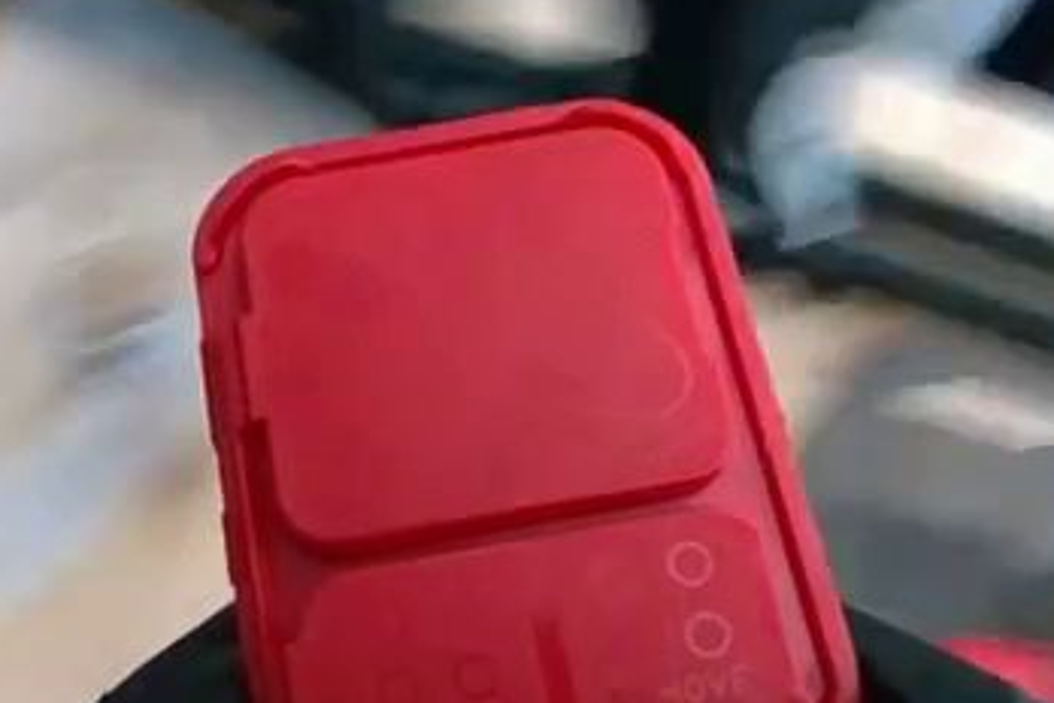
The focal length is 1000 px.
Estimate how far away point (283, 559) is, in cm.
8.4
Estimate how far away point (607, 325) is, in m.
0.086
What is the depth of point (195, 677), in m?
0.081
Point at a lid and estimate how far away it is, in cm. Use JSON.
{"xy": [492, 431], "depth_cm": 8.4}
